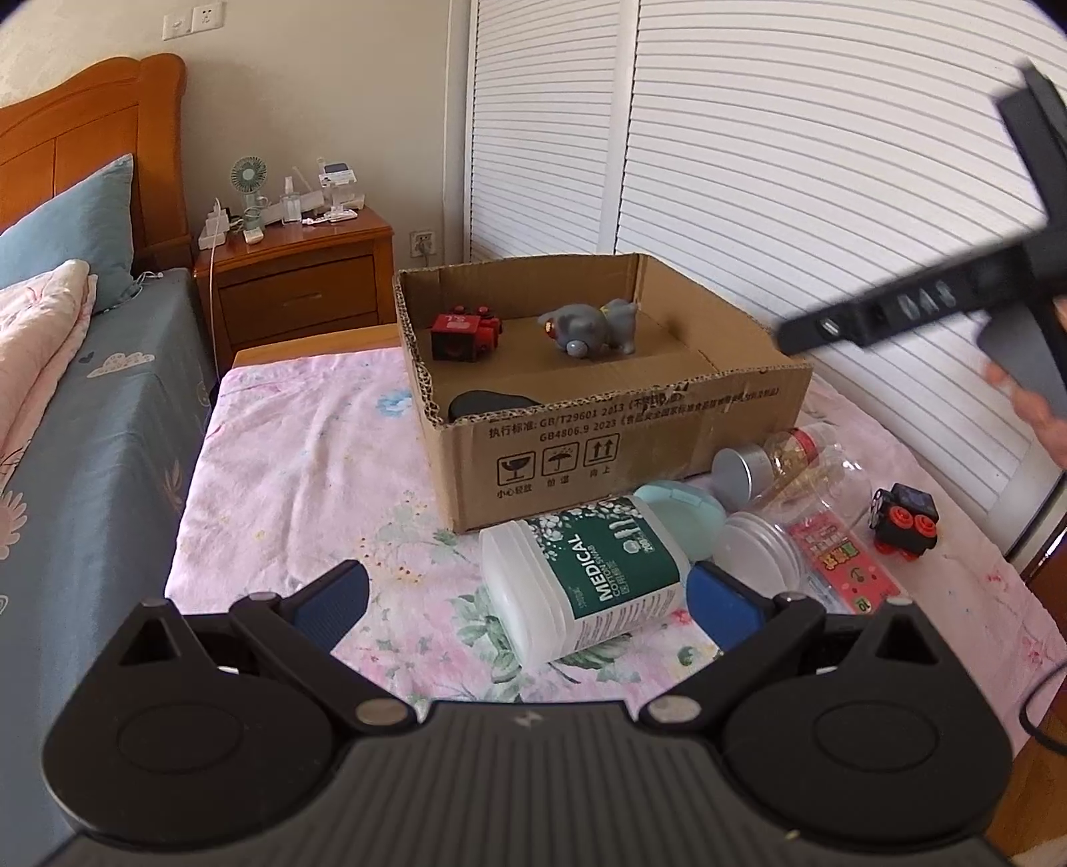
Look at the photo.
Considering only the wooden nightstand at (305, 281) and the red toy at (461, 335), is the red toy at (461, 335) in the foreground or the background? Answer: the foreground
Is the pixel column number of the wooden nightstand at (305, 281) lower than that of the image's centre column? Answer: yes
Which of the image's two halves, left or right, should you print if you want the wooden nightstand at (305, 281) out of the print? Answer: right
